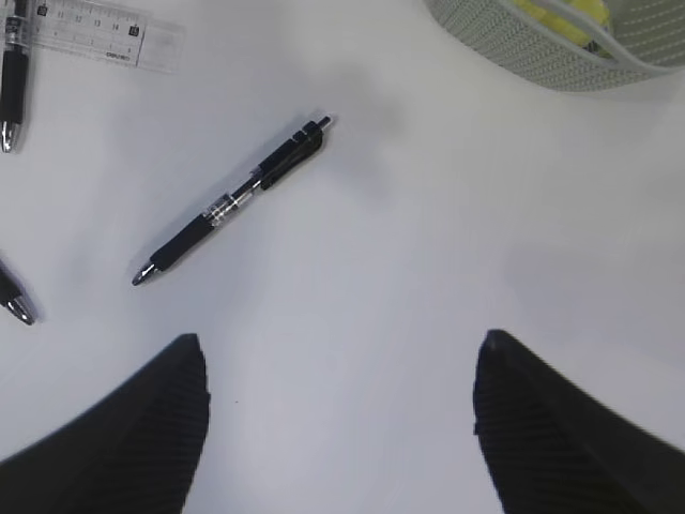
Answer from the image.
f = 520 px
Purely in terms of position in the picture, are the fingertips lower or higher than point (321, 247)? lower
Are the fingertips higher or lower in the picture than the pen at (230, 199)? lower
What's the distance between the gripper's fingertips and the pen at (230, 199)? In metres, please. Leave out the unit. 0.20
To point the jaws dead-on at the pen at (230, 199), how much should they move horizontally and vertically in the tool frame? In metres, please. left by 0.06 and down by 0.03
